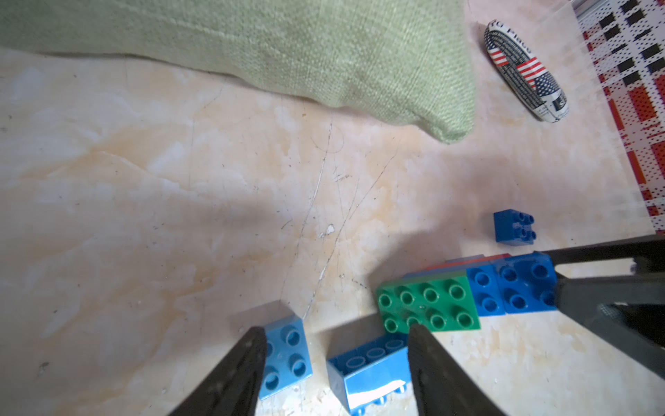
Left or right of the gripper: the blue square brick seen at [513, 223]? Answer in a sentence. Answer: Measured against the claw, the blue square brick seen at [513, 223] lies right.
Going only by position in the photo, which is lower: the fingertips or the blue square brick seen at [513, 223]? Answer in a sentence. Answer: The fingertips are lower in the photo.
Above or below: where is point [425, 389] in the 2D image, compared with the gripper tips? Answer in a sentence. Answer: In the 2D image, point [425, 389] is below the gripper tips.
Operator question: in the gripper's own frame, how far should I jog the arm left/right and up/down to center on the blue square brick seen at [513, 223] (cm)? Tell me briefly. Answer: You'd move 18.4cm to the right and 3.6cm down.
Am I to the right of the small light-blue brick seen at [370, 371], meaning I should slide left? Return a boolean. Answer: false
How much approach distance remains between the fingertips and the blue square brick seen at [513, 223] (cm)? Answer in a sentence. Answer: The approach-axis offset between the TCP and the blue square brick seen at [513, 223] is 14.6cm.
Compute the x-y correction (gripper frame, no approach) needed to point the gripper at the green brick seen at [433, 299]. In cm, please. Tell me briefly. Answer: You'd move 6.4cm to the right and 3.4cm down.
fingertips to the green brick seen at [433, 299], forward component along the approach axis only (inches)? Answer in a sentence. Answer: For the fingertips to be even with the green brick seen at [433, 299], the arm must advance 2.0in.
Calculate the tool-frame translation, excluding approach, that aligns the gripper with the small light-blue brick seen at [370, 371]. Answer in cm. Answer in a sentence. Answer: It's 2.1cm to the right and 6.0cm down in the gripper's frame.
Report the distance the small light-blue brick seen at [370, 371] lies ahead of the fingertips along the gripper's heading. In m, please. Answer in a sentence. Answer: Along the gripper's pointing direction, the small light-blue brick seen at [370, 371] lies ahead of the fingertips by 0.022m.
